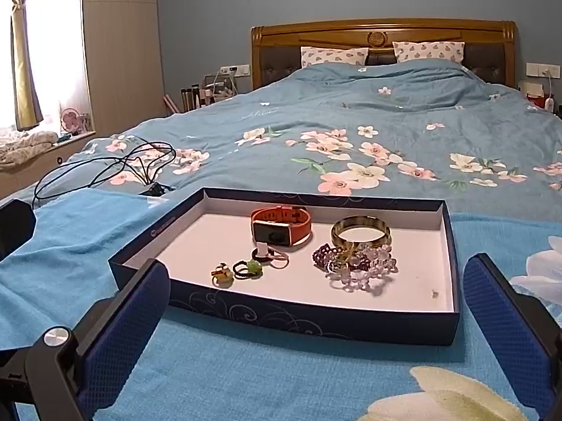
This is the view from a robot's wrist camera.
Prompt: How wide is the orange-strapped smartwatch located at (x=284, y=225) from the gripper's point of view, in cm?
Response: 6.2 cm

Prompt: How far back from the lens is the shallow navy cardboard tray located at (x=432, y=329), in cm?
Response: I'd estimate 22.0 cm.

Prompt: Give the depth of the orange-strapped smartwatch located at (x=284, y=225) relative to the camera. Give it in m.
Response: Around 0.362 m.

